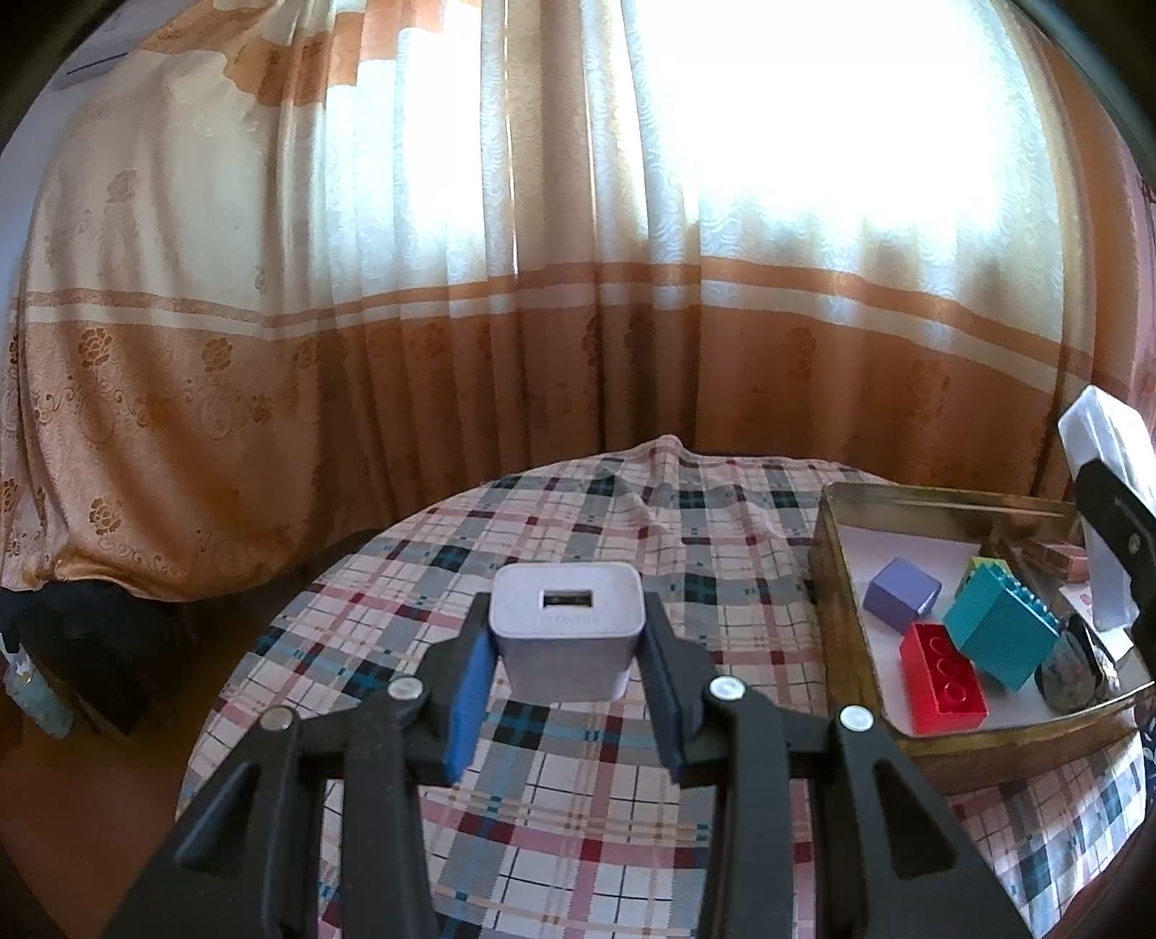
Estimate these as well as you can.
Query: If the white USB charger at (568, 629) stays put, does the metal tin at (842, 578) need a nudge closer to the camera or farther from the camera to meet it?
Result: closer
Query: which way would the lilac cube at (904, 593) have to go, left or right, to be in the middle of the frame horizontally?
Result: left
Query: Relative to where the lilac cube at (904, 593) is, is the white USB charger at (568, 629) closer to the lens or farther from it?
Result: closer
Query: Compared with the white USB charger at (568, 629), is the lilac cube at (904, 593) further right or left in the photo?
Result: right
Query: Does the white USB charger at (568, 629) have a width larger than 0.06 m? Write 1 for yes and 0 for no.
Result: 0
